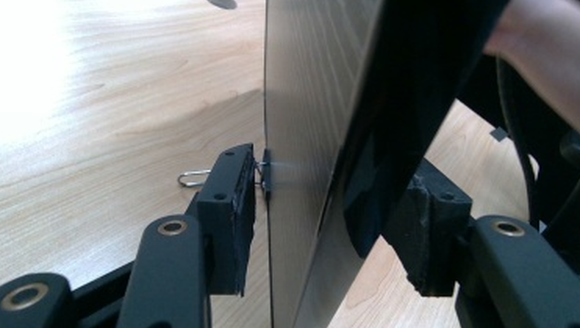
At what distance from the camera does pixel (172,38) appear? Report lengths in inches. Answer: about 15.4 inches
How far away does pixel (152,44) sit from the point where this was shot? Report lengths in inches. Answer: about 14.4 inches
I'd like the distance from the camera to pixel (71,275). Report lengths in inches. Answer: about 7.8 inches
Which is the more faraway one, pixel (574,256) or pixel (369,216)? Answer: pixel (574,256)
